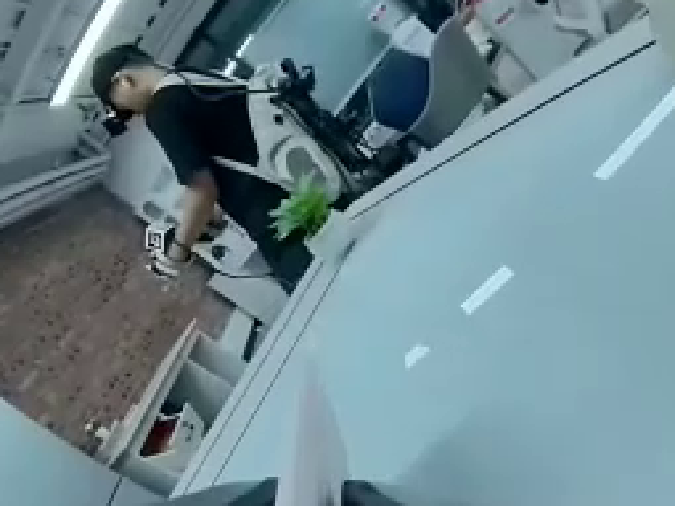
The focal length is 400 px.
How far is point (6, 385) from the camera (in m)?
2.048
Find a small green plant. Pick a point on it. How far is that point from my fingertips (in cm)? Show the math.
Where the fingertips would meet: pixel (295, 475), depth ≈ 10.7 cm
Small green plant: pixel (303, 213), depth ≈ 44.7 cm
Forward = object depth − fingertip depth = 44.7 − 10.7 = 34.0 cm
Right of the fingertips ≈ -1.3 cm
Down from the fingertips ≈ -13.7 cm
Straight-line distance = √(forward² + right² + down²) = √(34.0² + (-1.3)² + (-13.7)²) = 36.7 cm
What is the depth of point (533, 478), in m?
0.123
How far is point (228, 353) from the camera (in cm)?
291.3
